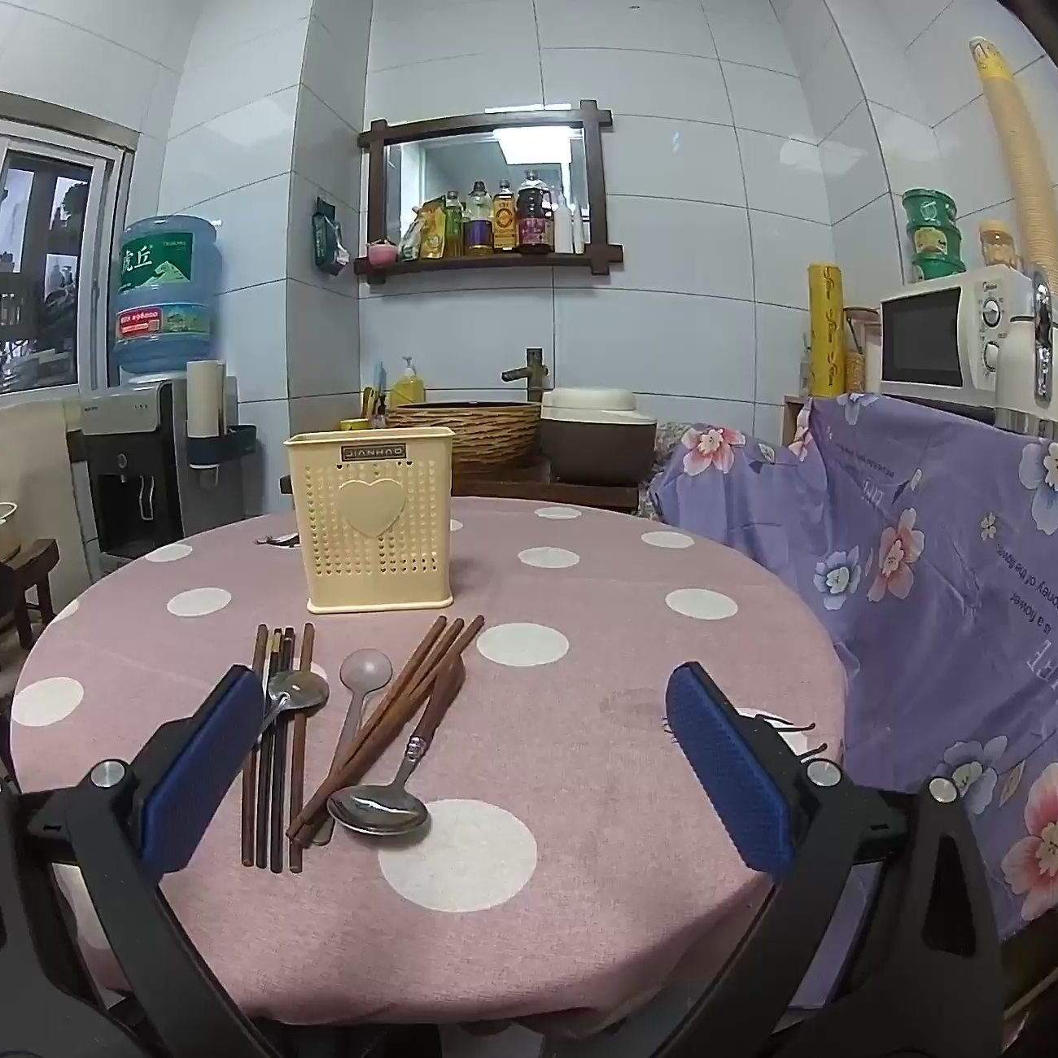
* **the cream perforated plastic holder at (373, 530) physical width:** 13.0 centimetres.
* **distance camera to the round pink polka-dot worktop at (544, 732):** 27.6 centimetres.
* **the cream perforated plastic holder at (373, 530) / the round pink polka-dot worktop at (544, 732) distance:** 22.5 centimetres.
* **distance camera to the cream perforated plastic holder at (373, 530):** 42.1 centimetres.
